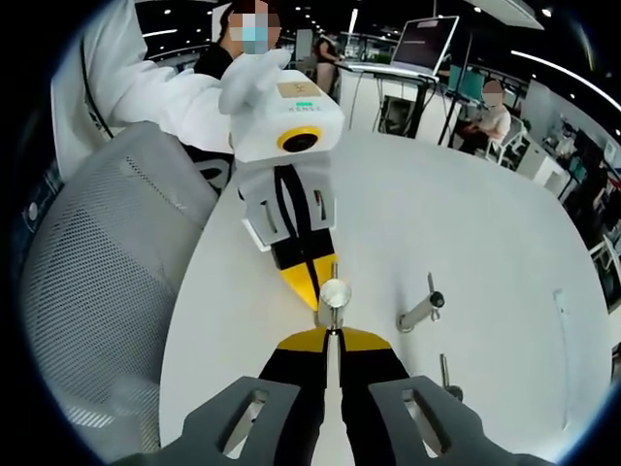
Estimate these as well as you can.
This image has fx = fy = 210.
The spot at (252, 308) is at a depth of 17.6 cm.
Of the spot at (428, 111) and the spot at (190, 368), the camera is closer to the spot at (190, 368).
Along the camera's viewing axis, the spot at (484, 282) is 19.8 cm out.
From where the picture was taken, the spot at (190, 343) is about 14.6 cm away.
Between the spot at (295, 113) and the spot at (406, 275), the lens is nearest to the spot at (295, 113).
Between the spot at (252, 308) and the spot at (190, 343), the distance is 7.4 cm.
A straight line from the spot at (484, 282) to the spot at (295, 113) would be 27.2 cm long.
